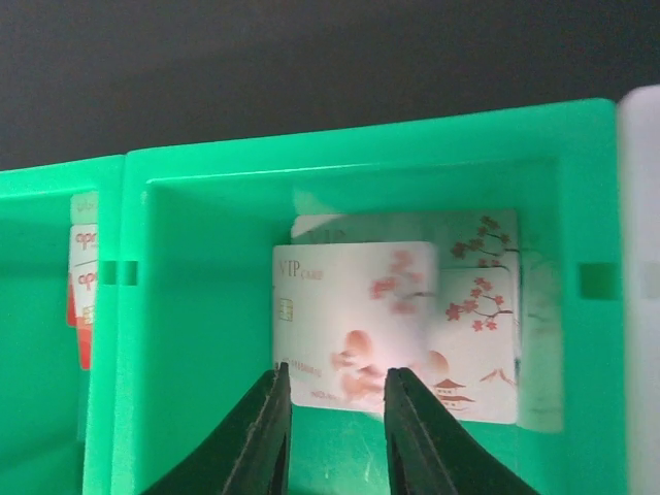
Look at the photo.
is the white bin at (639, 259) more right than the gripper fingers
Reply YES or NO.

YES.

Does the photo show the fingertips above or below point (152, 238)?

Below.

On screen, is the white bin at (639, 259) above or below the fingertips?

Above.

